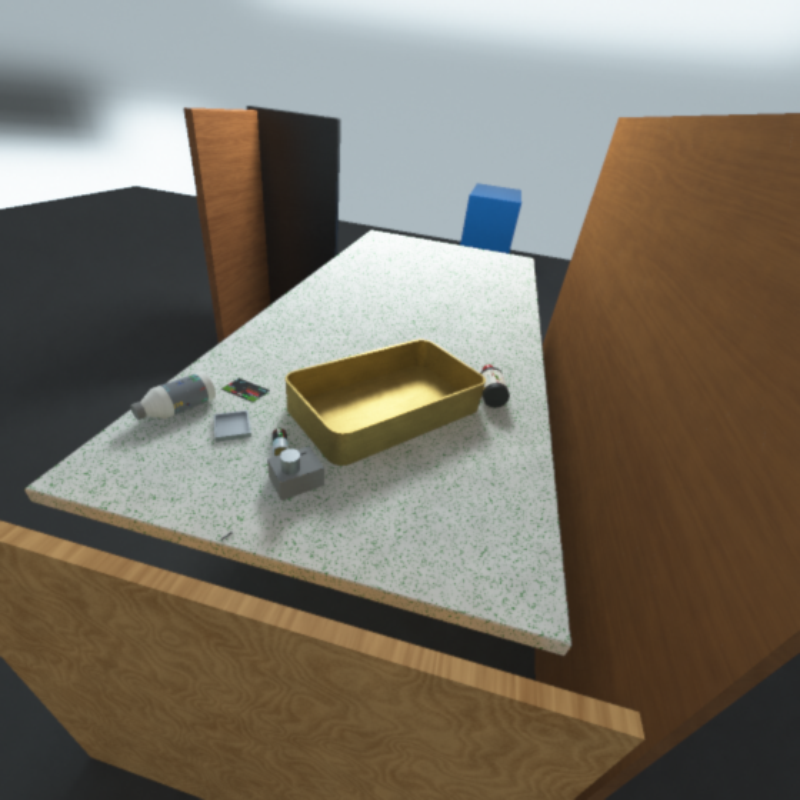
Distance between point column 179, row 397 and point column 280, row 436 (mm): 206
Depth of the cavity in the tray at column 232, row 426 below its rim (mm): 8
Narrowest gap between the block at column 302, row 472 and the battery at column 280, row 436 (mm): 31
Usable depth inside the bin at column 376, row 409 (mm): 70
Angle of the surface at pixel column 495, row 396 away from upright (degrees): 1
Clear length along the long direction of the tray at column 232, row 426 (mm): 64
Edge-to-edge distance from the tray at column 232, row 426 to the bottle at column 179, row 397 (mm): 40
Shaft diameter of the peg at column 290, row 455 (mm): 29
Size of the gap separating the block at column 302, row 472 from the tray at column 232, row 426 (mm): 109
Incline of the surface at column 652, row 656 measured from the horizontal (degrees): 90
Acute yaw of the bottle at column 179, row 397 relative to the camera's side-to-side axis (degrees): 50
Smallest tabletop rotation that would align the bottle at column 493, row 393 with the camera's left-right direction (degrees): 89
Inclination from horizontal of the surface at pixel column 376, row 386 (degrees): 1
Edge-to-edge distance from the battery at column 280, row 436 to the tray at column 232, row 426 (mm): 38
